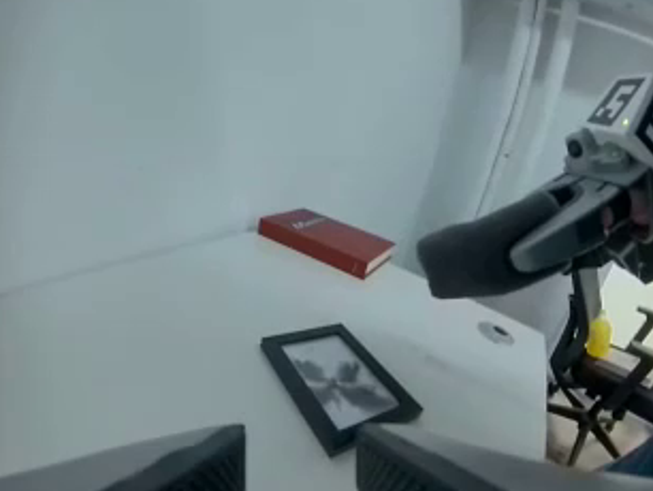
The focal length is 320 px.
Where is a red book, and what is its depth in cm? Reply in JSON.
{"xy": [331, 242], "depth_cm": 63.2}
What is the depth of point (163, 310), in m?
0.39
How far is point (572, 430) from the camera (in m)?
1.32
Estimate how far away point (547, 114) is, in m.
1.20
